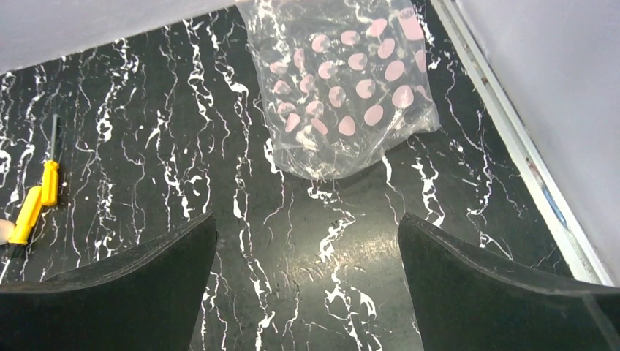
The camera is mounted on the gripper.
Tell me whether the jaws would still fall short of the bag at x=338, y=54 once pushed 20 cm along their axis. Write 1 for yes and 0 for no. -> 1
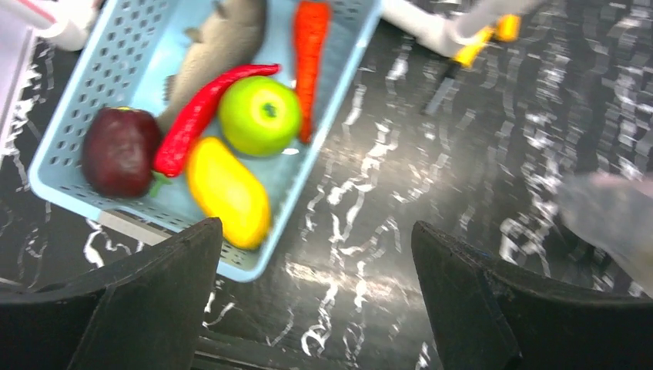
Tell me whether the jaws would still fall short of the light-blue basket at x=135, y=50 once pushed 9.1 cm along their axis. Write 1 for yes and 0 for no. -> 1
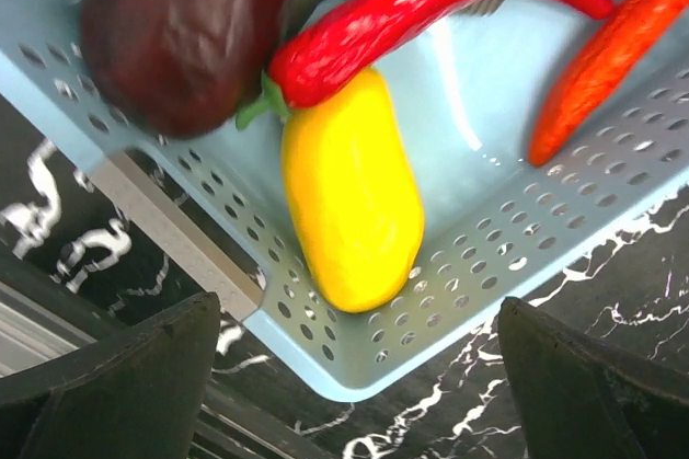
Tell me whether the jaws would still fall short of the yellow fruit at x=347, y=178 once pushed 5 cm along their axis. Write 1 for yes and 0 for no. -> 1
